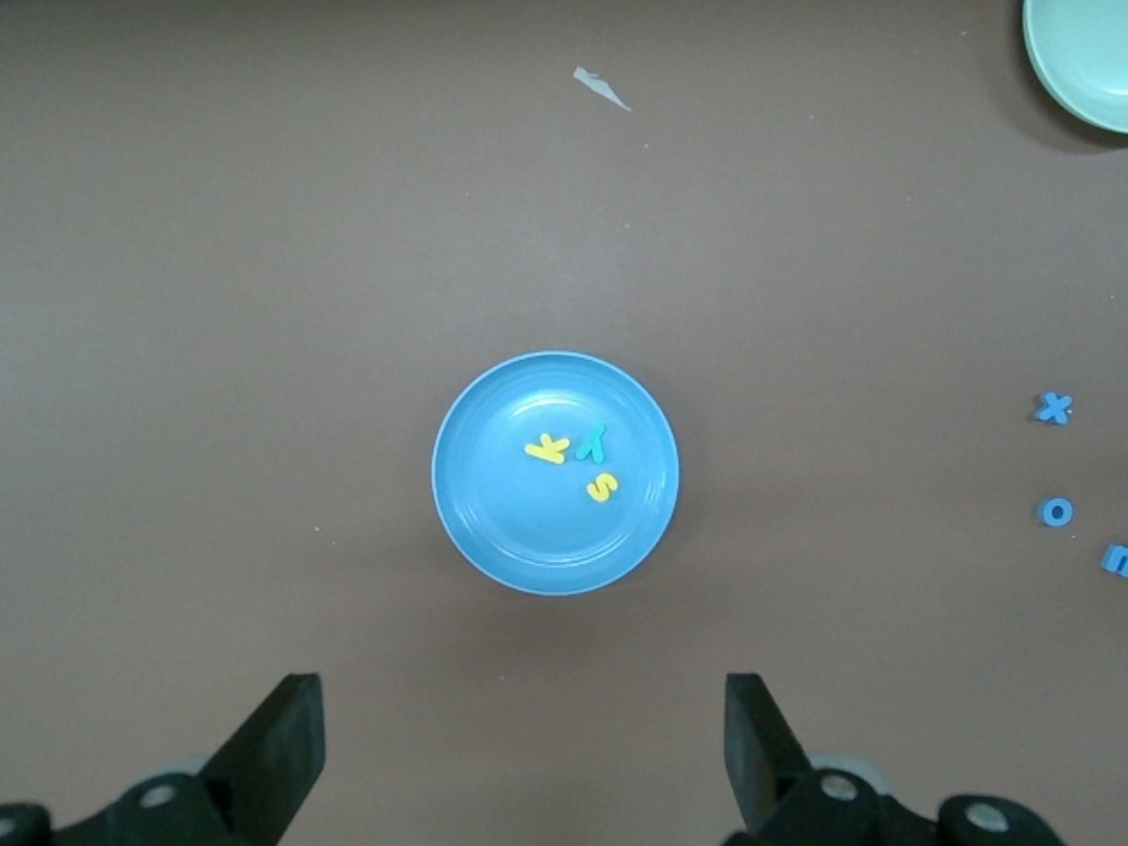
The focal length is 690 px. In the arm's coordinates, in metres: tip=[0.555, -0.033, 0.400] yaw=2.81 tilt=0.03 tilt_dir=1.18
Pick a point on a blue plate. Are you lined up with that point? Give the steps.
Blue plate: at (554, 519)
Going straight down, the gripper lands at: (558, 451)
Error right in the image ≈ -0.004 m
Error up in the image ≈ -0.056 m
Image right, in the arm's axes = (cos(yaw), sin(yaw)) = (cos(2.81), sin(2.81)) = (-0.946, 0.326)
Image up, in the arm's axes = (-sin(yaw), cos(yaw)) = (-0.326, -0.946)
Move = error right × image right + error up × image up = -0.004 × (-0.946, 0.326) + (-0.056) × (-0.326, -0.946) = (0.022, 0.052) m
New position = tip + move = (0.555, -0.033) + (0.022, 0.052) = (0.577, 0.019) m
Length of the move = √(0.022² + 0.052²) = 0.056 m
Lined up (within 0.02 m)? 0.056 ≥ 0.02, so no
